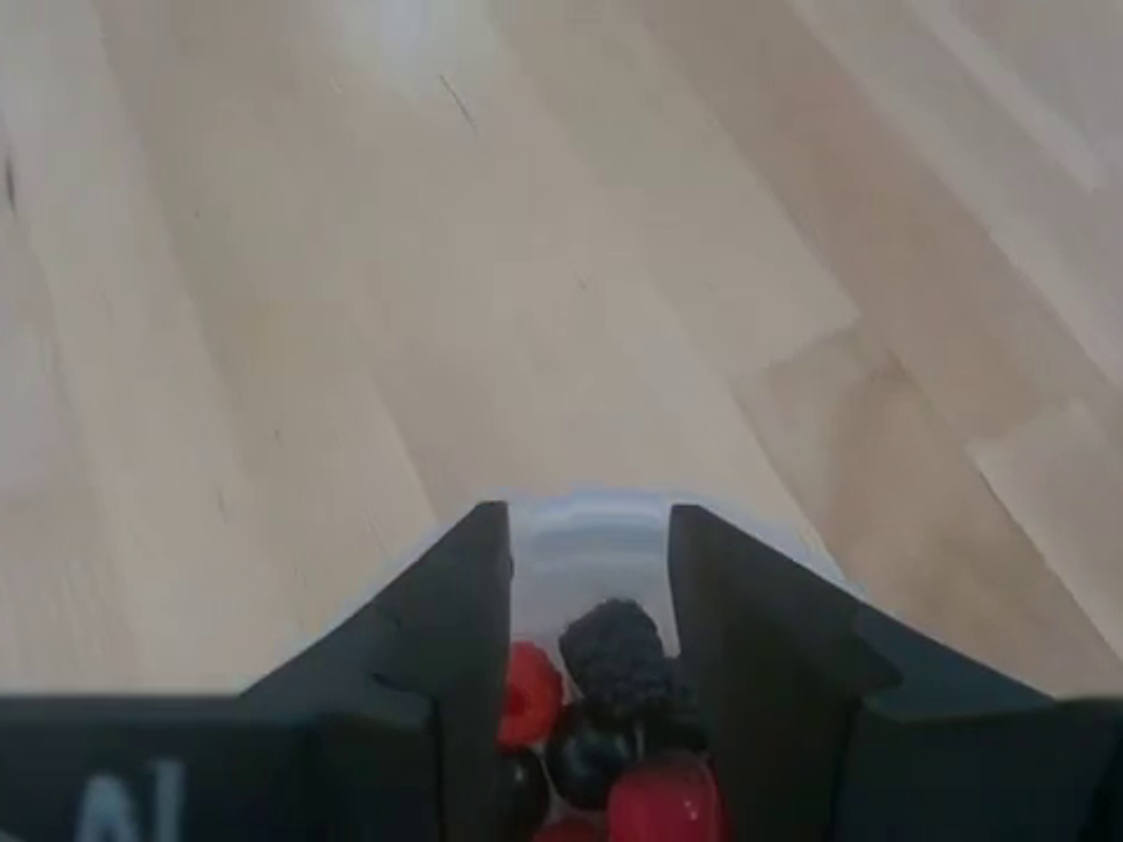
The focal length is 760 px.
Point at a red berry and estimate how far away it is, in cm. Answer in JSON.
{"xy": [534, 679], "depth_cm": 17.3}
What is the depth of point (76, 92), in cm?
30.5
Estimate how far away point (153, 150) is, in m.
0.29
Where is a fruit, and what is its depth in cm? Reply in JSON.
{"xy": [590, 744], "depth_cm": 16.7}
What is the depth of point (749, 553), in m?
0.09
